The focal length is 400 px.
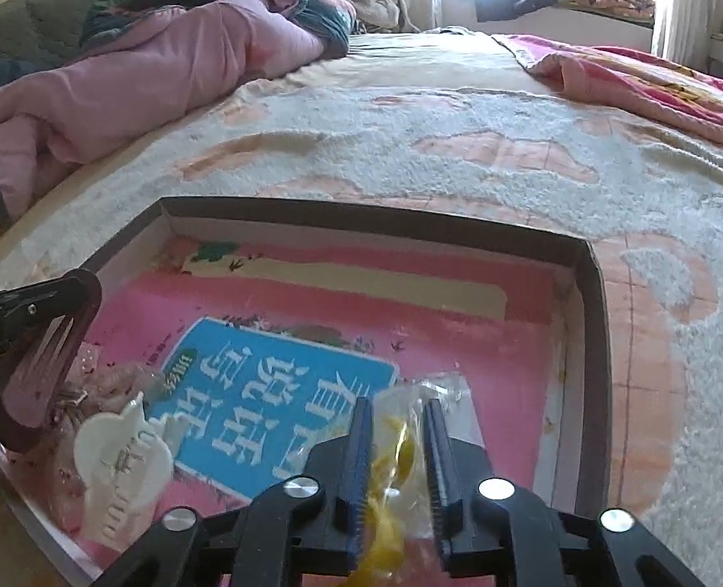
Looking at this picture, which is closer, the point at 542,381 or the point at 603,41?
the point at 542,381

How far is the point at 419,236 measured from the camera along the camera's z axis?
0.716 ft

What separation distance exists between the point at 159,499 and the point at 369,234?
17.7 cm

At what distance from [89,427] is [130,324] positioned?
108 mm

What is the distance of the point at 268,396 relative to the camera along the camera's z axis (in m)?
0.171

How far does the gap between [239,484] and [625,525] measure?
13.6 centimetres

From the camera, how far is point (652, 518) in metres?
0.104

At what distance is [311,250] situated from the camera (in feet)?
0.820

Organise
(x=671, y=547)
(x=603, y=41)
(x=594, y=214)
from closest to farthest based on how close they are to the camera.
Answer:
1. (x=671, y=547)
2. (x=594, y=214)
3. (x=603, y=41)

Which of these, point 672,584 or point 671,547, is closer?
point 672,584

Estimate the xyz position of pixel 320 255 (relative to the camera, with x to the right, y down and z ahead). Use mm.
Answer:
(-25, -24, 246)

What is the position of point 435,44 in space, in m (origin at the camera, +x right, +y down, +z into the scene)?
(0.207, -0.765, 1.031)

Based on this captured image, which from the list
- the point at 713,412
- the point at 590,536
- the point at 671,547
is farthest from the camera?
the point at 713,412

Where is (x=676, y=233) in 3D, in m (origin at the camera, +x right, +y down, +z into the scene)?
(0.243, -0.051, 0.237)

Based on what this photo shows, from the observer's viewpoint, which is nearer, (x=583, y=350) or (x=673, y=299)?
(x=583, y=350)

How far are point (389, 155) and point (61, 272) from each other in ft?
1.108

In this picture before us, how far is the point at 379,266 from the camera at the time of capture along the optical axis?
0.230m

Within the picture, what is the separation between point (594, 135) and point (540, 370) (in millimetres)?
347

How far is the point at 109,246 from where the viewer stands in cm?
24.4

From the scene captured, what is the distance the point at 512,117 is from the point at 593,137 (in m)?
0.100

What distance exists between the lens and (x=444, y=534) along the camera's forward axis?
65mm

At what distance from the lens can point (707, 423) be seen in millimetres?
126

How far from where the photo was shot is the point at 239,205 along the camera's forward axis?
0.847 feet
